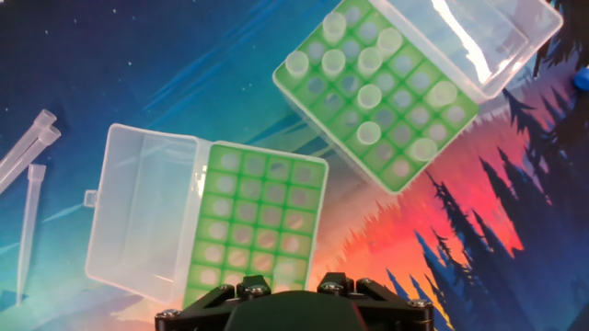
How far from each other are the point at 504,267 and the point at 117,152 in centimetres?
41.3

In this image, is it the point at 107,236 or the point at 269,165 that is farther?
the point at 107,236

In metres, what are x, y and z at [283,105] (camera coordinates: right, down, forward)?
(-0.015, -0.068, 0.428)

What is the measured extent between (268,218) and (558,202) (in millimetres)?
307

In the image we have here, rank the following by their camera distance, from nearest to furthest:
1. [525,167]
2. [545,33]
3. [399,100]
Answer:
1. [399,100]
2. [545,33]
3. [525,167]

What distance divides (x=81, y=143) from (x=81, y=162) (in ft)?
0.06

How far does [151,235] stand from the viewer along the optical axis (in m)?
0.43

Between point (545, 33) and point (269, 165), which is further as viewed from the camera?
point (545, 33)

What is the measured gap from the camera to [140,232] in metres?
0.43

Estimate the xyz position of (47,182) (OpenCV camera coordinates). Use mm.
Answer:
(-263, 12, 438)

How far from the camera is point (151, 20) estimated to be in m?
0.43

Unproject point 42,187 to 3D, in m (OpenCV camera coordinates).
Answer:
(-0.268, 0.017, 0.438)

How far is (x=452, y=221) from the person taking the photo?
16.60 inches

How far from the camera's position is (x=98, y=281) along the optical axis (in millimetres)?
436

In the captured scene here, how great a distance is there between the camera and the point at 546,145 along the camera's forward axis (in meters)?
0.42

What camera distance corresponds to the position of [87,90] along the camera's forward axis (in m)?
0.44

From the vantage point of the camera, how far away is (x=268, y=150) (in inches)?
11.70

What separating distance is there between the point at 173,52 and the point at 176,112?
6.2 cm

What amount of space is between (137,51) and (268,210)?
0.25 metres

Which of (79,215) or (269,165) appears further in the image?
(79,215)

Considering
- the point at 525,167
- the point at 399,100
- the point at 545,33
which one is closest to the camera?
the point at 399,100

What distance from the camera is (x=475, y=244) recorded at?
0.42 m

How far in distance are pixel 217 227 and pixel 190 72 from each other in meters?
0.21
